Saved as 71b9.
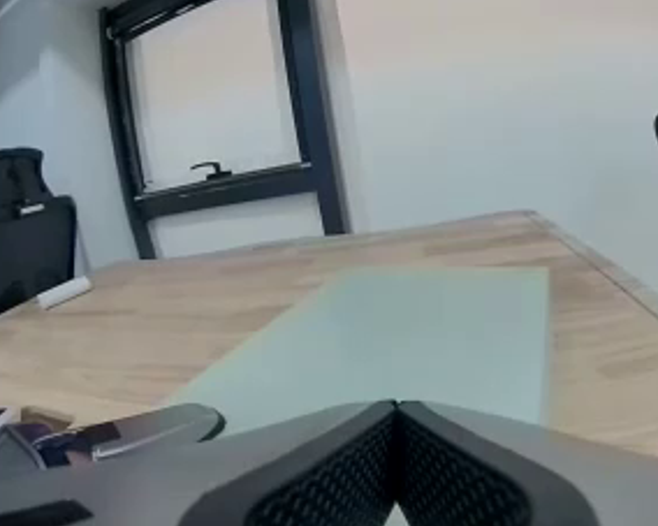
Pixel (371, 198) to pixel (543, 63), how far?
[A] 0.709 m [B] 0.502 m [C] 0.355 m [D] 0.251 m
A
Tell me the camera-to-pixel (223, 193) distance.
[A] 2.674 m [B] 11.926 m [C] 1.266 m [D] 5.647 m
C
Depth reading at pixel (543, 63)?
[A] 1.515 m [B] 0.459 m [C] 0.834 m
C
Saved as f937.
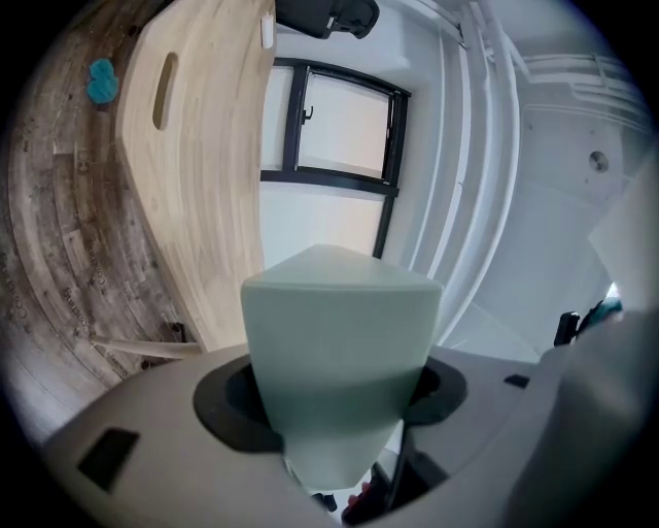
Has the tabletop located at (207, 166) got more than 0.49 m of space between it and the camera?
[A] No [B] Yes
A
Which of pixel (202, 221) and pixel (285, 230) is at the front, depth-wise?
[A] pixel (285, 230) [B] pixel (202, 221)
B
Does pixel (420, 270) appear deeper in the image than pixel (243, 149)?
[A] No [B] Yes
B
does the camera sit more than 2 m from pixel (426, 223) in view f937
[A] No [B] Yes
A
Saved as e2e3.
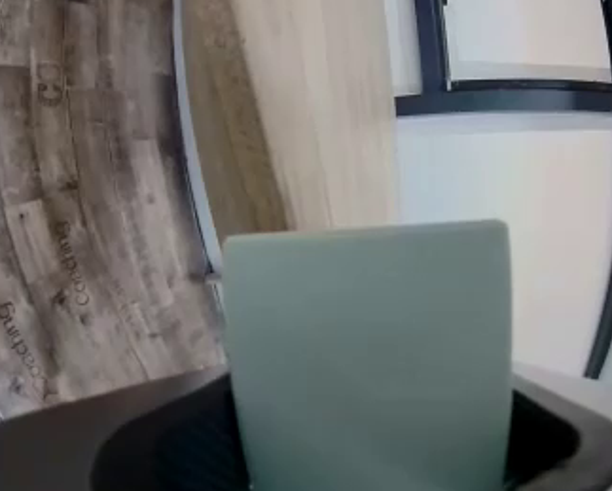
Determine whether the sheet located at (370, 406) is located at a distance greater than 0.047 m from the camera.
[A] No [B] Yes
B
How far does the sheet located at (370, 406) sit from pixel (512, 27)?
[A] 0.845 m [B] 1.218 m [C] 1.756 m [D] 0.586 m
B
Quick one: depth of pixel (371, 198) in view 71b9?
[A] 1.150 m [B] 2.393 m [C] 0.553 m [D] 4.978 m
A
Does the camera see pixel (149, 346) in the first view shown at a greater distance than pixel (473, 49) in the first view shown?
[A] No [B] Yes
A
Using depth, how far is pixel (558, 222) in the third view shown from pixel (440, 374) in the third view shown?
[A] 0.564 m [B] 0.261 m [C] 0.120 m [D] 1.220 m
D
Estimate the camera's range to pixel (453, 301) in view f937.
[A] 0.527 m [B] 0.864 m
B
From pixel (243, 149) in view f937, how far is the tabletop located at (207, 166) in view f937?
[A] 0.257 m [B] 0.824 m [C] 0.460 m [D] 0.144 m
A
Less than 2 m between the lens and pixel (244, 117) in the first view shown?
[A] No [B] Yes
B
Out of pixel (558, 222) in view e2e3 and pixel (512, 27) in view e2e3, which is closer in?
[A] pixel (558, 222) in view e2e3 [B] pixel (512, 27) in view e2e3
B
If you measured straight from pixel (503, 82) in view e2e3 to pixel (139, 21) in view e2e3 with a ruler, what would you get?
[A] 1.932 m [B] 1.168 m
B
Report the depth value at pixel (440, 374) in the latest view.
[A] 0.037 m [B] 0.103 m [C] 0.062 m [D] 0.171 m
C
